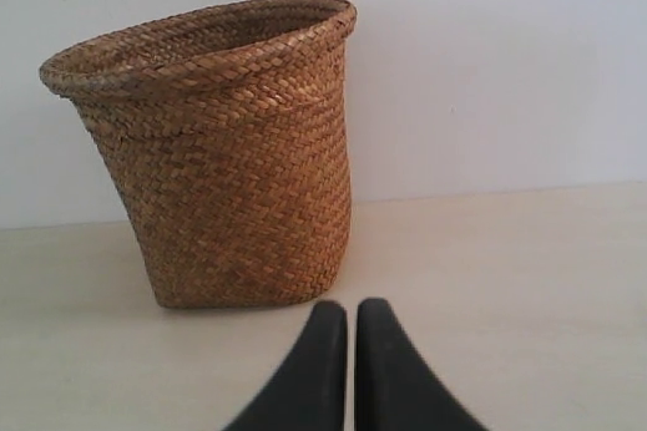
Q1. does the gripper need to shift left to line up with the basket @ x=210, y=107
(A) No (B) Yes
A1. (B)

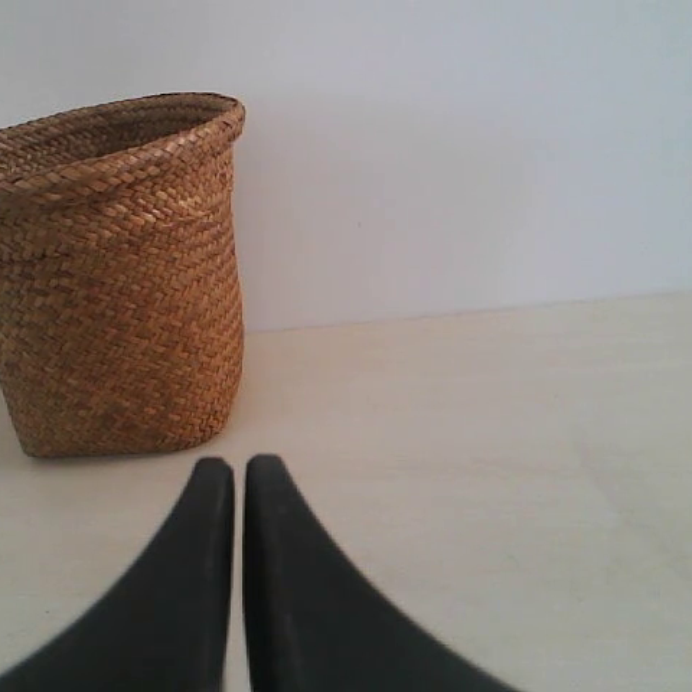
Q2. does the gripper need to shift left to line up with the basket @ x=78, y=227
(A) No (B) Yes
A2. (B)

